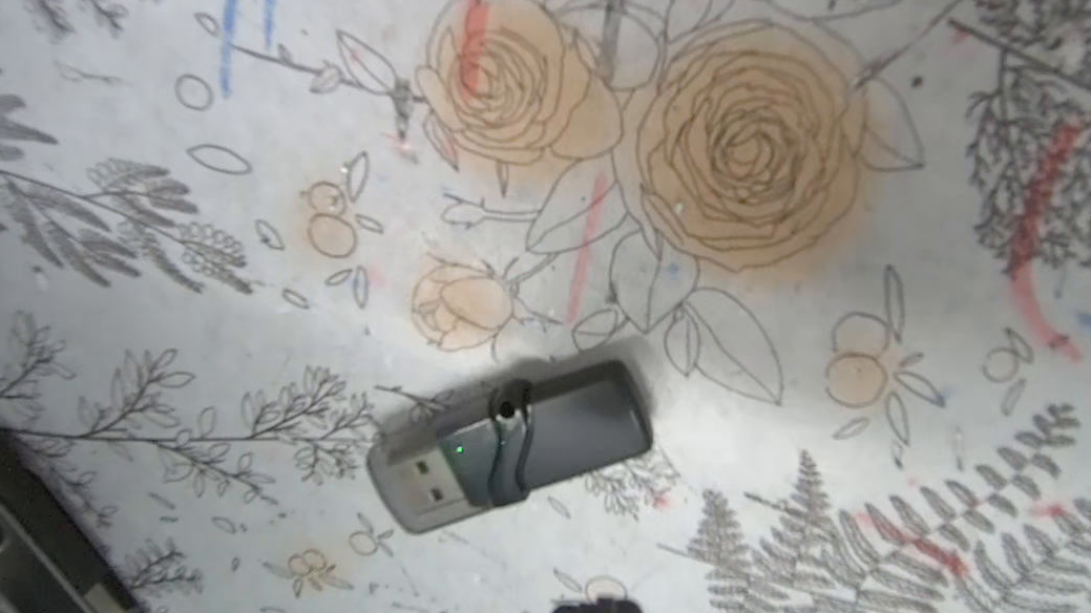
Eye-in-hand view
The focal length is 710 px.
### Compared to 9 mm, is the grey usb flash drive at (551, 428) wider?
yes

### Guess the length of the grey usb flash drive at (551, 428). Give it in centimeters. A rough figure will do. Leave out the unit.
5

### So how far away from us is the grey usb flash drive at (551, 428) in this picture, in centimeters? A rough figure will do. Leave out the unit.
13

